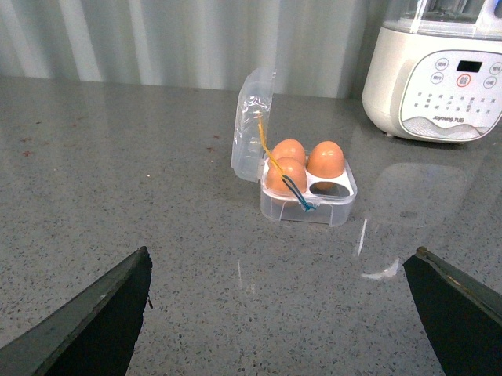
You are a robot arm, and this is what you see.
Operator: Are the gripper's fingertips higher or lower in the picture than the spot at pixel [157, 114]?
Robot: Lower
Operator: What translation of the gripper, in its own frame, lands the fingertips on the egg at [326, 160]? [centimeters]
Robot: 8 right / 7 down / 24 forward
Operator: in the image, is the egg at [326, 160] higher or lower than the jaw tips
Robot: Higher
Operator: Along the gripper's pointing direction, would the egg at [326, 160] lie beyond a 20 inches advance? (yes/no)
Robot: No
